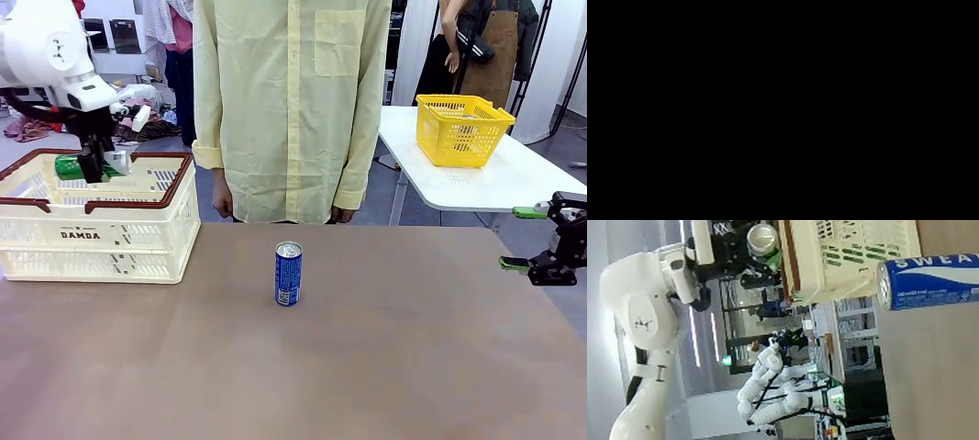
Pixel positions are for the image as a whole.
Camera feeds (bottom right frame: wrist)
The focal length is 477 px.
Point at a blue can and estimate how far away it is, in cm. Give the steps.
Position in the image: (945, 282)
Endpoints: (940, 256), (945, 304)
Apparent size = √((945 - 940)² + (304 - 256)²) = 48 px
True size ≈ 4.9 cm
Depth = focal length · true size / apparent size = 477 · 4.9 / 48 = 48.7 cm
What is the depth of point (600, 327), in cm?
357.5
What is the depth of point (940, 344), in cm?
71.1
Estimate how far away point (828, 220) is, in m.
0.691
